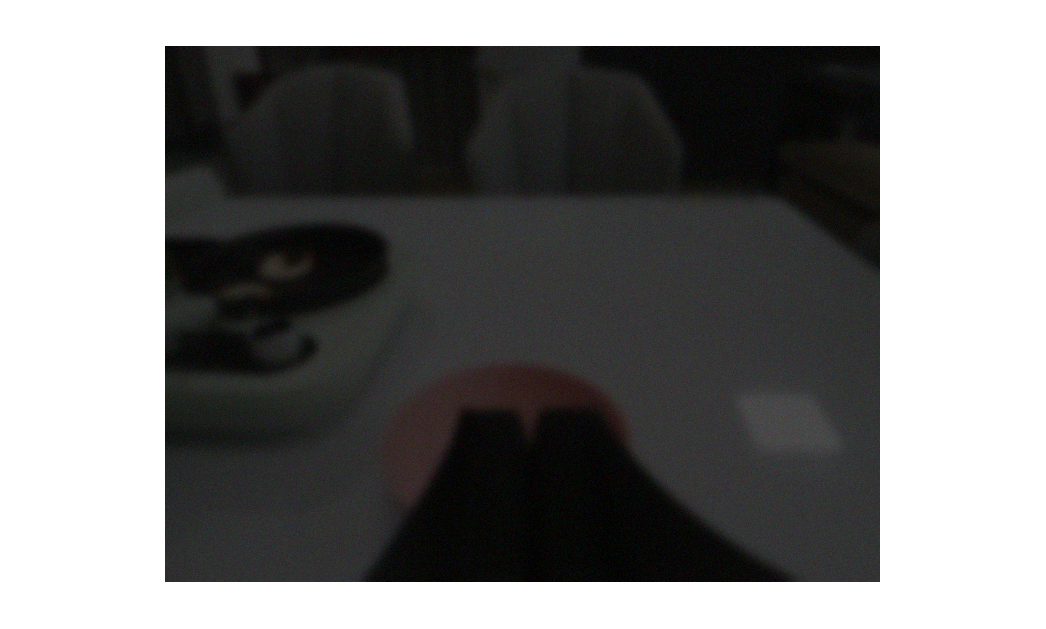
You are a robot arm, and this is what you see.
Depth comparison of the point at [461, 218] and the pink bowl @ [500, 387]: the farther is the point at [461, 218].
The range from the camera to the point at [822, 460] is 0.36m.
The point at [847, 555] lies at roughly 0.30m from the camera.
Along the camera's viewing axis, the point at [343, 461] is 0.37m out.
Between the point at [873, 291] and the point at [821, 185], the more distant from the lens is the point at [821, 185].
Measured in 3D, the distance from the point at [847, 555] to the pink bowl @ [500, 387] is 0.21m.
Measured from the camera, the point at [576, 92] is 1.31m away.
